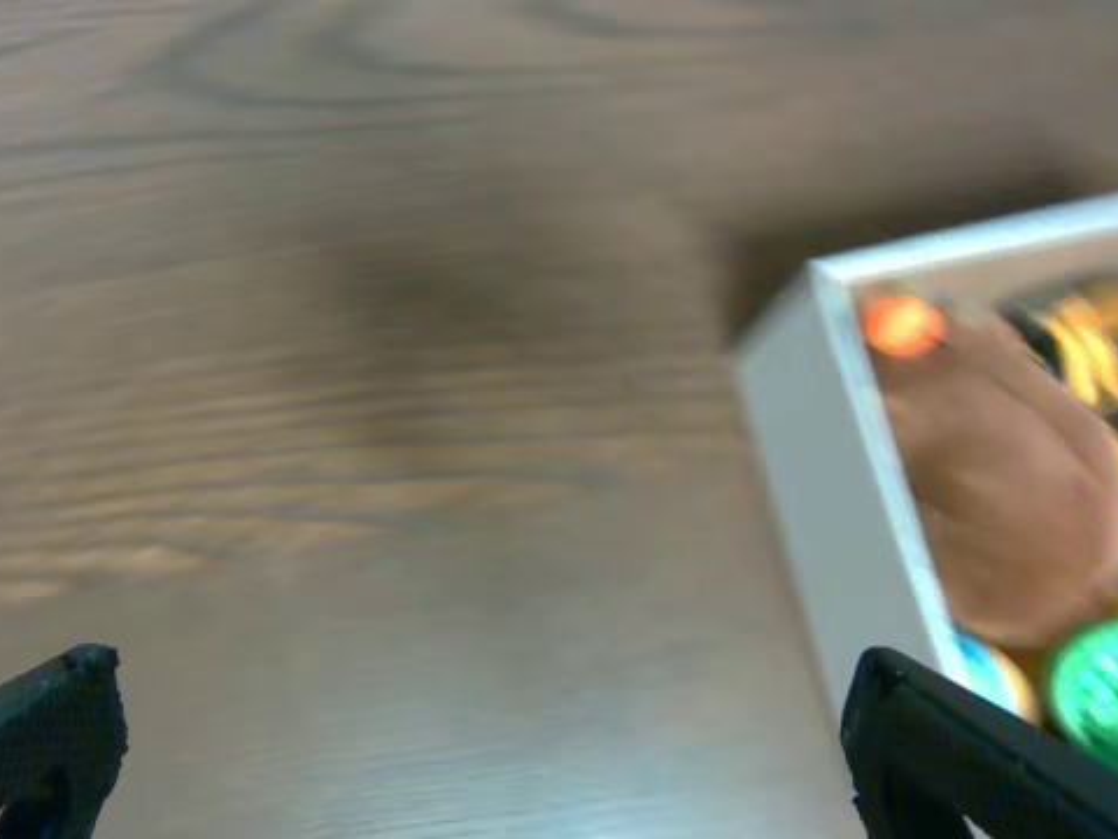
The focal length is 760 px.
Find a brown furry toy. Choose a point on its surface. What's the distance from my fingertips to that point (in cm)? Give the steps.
Where the fingertips would meet: at (466, 689), depth ≈ 9.5 cm
Brown furry toy: at (1005, 441), depth ≈ 24.1 cm
Forward = object depth − fingertip depth = 24.1 − 9.5 = 14.6 cm
Right of the fingertips ≈ 17.1 cm
Down from the fingertips ≈ -2.7 cm
Distance = √(forward² + right² + down²) = √(14.6² + 17.1² + (-2.7)²) = 22.6 cm
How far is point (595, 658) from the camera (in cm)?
31.2
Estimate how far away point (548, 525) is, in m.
0.326
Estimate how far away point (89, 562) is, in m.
0.326
